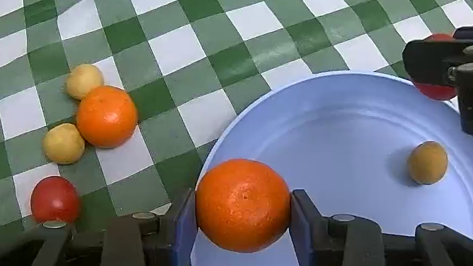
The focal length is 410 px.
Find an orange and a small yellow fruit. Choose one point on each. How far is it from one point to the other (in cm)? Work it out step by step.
Orange: pixel (243, 200), depth ≈ 13.6 cm
Small yellow fruit: pixel (63, 146), depth ≈ 23.3 cm
Difference in the image plane ≈ 11.2 cm
Depth difference = 23.3 - 13.6 = 9.7 cm
Distance = sqrt(difference in the image plane^2 + depth difference^2) = sqrt(11.2^2 + 9.7^2) = 14.8 cm
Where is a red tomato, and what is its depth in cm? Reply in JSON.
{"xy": [54, 198], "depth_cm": 21.0}
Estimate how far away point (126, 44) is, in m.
0.29
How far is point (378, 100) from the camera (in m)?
0.26
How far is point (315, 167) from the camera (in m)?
0.25
